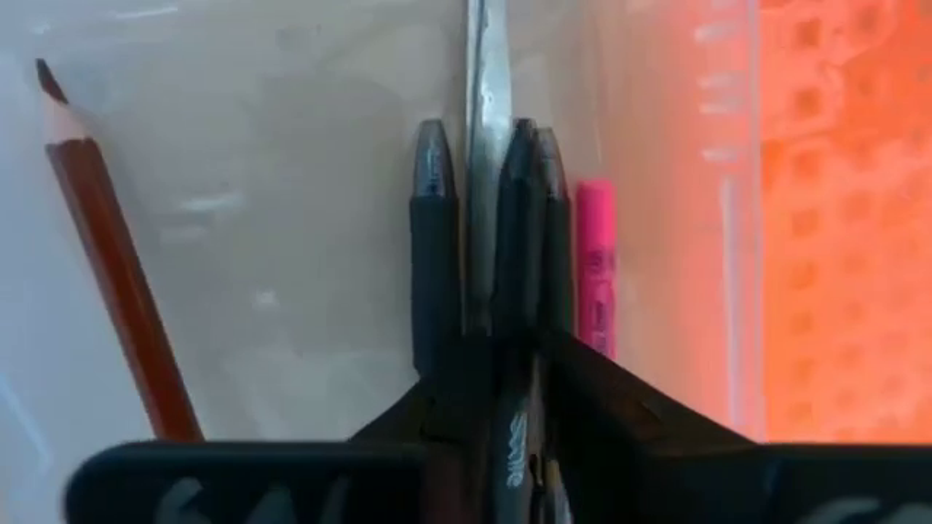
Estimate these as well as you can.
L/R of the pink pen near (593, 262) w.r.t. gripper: Right.
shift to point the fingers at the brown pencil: 7.4 centimetres left / 2.4 centimetres up.
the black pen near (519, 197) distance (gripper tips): 3.6 centimetres.
